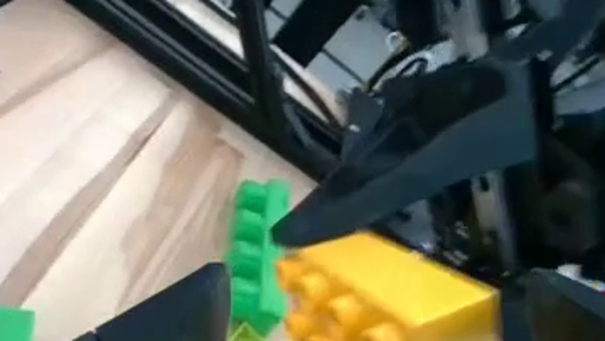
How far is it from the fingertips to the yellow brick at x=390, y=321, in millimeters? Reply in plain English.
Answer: Right now, the yellow brick at x=390, y=321 is 7 millimeters from the gripper tips.
